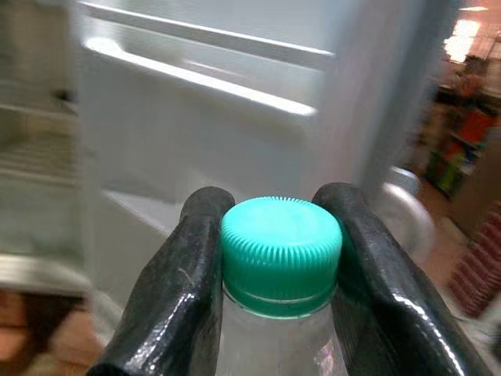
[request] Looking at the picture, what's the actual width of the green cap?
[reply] Roughly 2.6 centimetres.
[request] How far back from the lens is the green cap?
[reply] Looks like 6.9 centimetres.
